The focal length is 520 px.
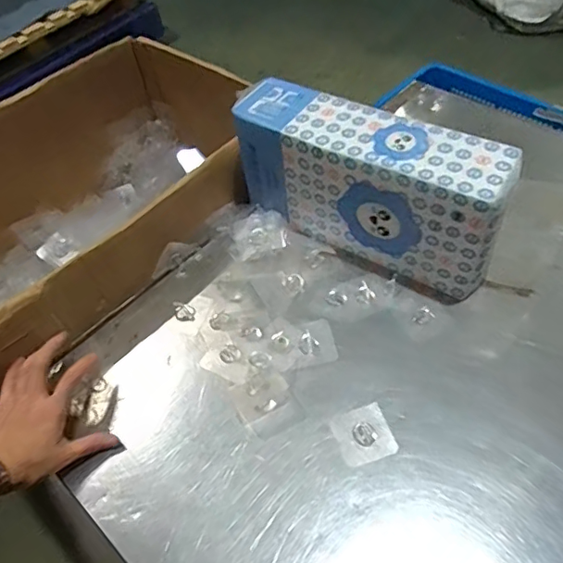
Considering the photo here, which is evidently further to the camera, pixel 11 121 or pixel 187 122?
pixel 187 122

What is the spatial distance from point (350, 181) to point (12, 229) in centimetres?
62.9

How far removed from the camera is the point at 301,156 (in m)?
0.605

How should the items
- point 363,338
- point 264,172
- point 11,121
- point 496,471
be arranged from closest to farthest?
point 496,471, point 363,338, point 264,172, point 11,121

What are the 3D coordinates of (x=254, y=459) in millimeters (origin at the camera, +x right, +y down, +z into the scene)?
(-27, 178, 523)

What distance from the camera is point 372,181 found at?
56.5 cm

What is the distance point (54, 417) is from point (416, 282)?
43.0cm

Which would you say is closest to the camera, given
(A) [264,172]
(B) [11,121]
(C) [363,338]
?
(C) [363,338]

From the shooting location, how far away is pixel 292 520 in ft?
1.585

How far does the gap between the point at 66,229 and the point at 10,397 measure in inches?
17.59

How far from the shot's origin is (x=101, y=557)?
1.254 m

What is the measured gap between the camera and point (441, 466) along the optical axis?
19.55 inches

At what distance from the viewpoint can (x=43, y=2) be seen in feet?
7.905

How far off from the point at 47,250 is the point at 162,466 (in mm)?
512

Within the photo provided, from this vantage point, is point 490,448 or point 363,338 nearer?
point 490,448

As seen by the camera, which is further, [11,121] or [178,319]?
[11,121]

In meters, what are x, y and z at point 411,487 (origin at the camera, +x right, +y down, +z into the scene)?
(0.122, 0.193, 0.491)

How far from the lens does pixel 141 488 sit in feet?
1.692

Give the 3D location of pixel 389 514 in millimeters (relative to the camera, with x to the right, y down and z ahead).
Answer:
(99, 213, 480)

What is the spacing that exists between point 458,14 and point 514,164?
7.547 feet

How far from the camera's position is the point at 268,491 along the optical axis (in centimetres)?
50.3

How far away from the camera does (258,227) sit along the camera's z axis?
27.02 inches

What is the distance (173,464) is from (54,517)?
0.963 metres
